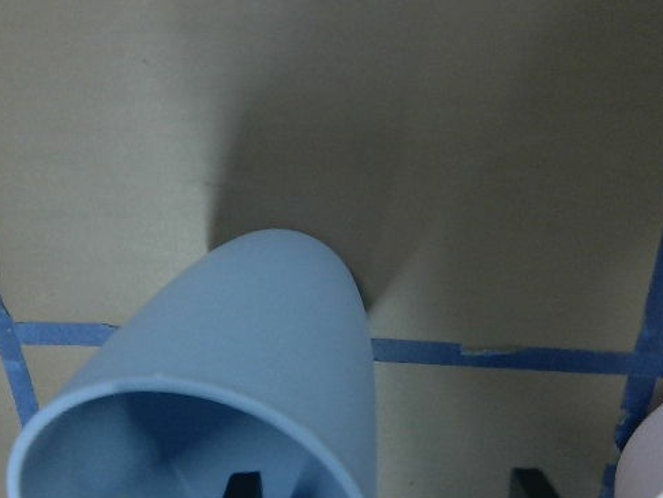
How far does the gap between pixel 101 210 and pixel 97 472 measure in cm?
9.3

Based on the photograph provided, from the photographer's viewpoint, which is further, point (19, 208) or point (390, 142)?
point (19, 208)

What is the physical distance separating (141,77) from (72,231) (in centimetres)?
6.2

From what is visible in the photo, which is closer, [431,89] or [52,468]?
[52,468]

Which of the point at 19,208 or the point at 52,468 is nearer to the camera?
the point at 52,468

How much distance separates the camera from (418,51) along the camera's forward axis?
184 mm

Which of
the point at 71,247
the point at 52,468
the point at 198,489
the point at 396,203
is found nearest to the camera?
the point at 52,468

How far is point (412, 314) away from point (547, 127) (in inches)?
2.98

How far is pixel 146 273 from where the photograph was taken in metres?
0.226

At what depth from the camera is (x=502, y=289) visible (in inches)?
8.36

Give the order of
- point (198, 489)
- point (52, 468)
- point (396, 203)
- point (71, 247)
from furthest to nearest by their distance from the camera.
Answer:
point (71, 247) → point (396, 203) → point (198, 489) → point (52, 468)

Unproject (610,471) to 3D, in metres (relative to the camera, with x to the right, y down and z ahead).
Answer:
(0.107, 0.085, 0.238)

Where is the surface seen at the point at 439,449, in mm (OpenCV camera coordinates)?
(42, 78, 244)

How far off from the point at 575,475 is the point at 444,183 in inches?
5.12

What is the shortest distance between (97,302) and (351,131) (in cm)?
11.4

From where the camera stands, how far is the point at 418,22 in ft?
0.594

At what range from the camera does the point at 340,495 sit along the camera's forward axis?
164 mm

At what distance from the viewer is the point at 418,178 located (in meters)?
0.200

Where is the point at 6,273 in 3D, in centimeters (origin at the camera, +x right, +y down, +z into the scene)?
(-12.0, 0.9, 23.3)

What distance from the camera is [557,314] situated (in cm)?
21.3

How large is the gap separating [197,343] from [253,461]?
80 millimetres

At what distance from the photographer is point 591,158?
0.626 feet

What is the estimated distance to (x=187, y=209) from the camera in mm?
214
